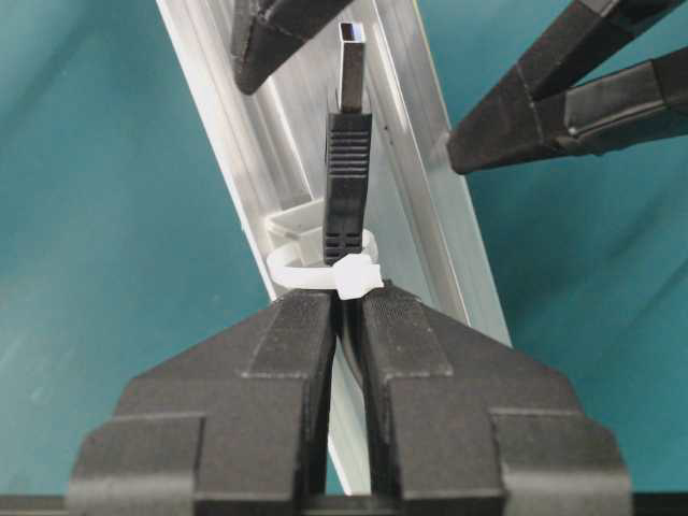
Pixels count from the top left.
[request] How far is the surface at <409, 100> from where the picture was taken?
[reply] Approximately 18.5 cm
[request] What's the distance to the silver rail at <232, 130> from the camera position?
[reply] Approximately 17.8 cm
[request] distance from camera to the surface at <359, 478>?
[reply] Approximately 22.2 cm
